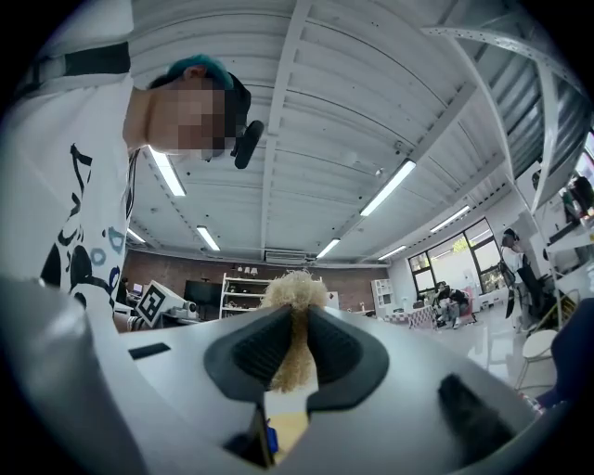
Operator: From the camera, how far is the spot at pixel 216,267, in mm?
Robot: Looks like 4348 mm.
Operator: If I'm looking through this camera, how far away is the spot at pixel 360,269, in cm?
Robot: Around 541.0 cm.
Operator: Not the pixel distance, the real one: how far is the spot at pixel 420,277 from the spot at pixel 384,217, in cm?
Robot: Roughly 341.6 cm.
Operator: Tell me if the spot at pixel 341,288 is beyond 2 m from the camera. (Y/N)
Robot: Y.
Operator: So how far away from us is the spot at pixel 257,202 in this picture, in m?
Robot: Close to 2.658 m.
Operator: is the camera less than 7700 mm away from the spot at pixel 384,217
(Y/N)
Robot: Y.
